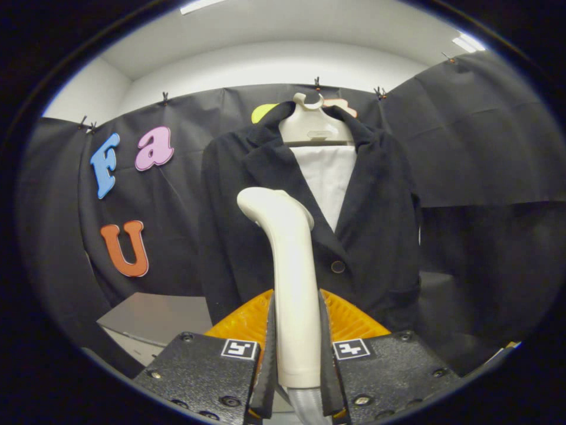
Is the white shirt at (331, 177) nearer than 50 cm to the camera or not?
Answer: Yes
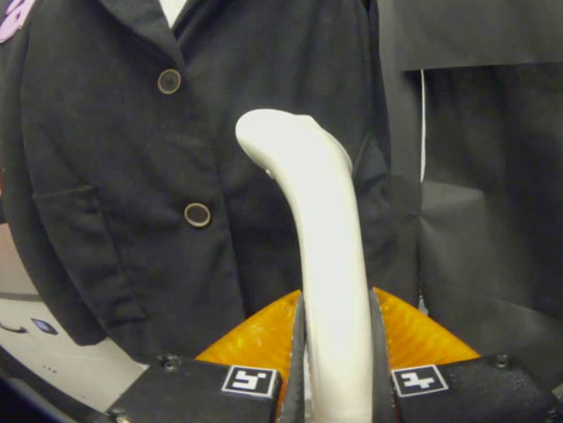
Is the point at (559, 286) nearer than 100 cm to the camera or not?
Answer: Yes
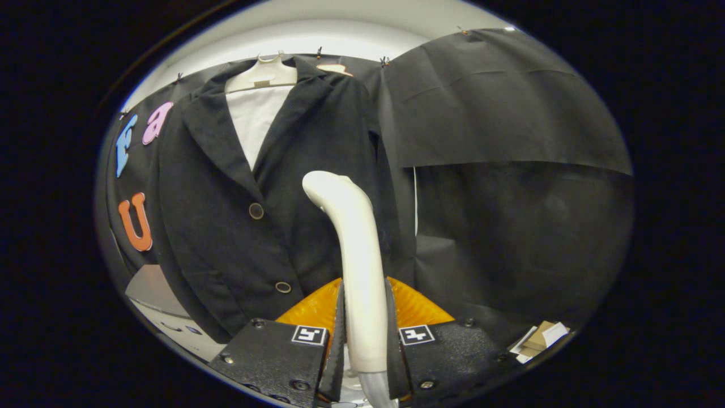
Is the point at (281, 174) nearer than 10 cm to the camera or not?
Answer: No
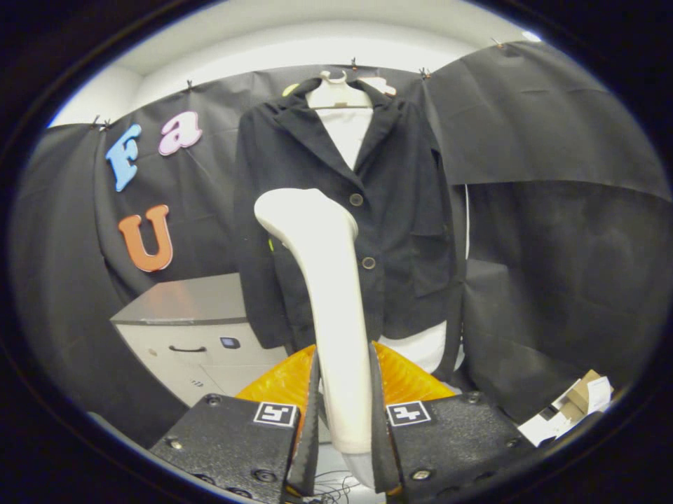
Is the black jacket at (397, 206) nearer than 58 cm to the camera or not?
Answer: Yes
